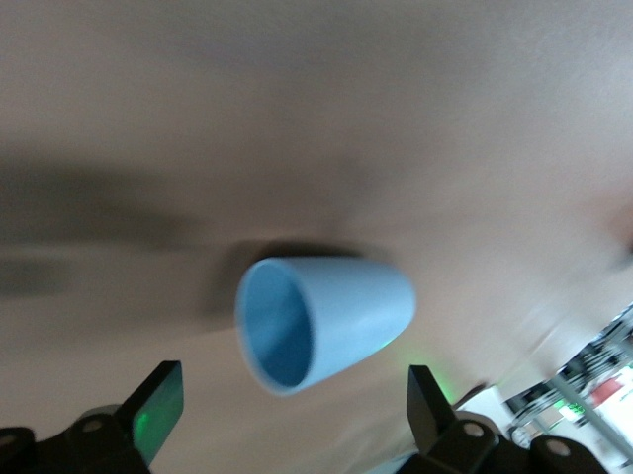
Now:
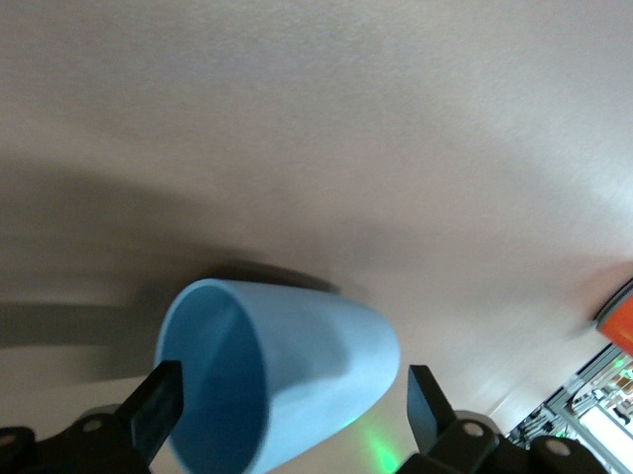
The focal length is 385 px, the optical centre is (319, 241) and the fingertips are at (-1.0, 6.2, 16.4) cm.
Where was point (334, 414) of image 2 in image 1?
[371, 339]
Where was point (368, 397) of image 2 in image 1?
[390, 332]
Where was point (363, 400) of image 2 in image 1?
[390, 331]
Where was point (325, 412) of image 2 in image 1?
[362, 339]
